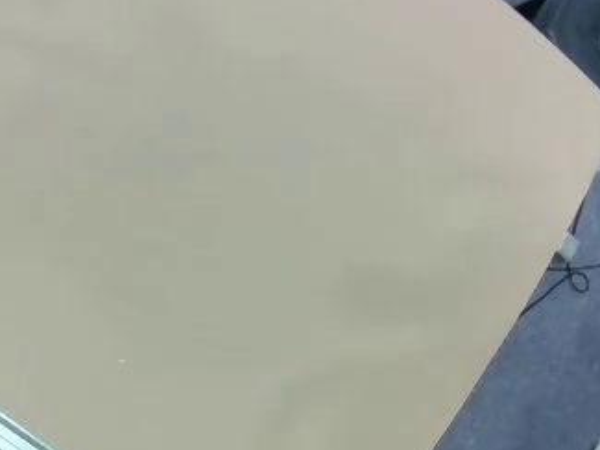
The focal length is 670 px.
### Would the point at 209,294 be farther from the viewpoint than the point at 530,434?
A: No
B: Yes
A

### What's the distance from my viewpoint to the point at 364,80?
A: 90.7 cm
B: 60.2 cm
B

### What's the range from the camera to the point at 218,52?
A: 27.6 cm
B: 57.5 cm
B

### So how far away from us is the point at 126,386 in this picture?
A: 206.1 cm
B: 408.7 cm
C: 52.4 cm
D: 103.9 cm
C

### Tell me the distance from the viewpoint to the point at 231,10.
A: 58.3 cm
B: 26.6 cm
A

